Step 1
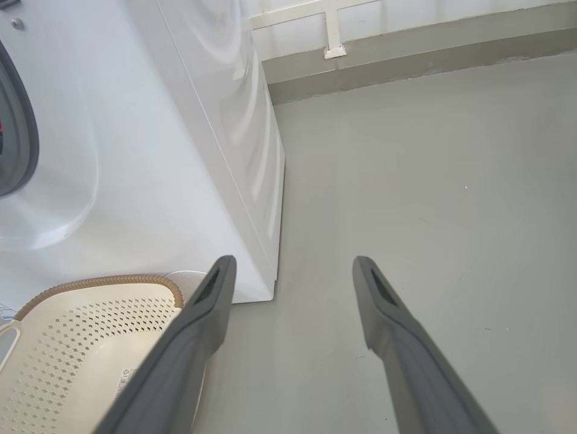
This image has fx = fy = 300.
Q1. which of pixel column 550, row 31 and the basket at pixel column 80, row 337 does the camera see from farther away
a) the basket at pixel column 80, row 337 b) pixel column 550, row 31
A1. b) pixel column 550, row 31

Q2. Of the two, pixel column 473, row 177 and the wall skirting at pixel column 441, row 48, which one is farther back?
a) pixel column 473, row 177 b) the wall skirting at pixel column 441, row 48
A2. b) the wall skirting at pixel column 441, row 48

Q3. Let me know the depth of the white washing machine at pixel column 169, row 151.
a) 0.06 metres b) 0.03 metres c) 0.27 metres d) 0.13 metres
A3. c) 0.27 metres

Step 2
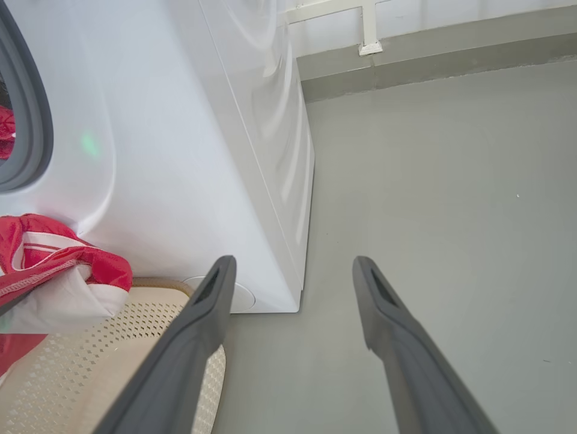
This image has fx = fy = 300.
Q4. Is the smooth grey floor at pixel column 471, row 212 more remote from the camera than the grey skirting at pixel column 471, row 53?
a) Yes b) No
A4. b) No

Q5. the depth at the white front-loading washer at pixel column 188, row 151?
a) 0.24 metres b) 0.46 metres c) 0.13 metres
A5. a) 0.24 metres

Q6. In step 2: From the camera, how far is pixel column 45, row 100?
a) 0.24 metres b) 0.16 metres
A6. a) 0.24 metres

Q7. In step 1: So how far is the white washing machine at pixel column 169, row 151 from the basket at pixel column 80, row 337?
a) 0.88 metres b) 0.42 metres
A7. b) 0.42 metres

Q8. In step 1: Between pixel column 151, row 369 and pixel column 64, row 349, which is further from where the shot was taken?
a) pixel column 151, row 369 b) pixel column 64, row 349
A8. b) pixel column 64, row 349

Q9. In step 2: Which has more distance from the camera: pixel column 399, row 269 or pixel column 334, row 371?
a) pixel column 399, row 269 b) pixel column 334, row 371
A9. a) pixel column 399, row 269

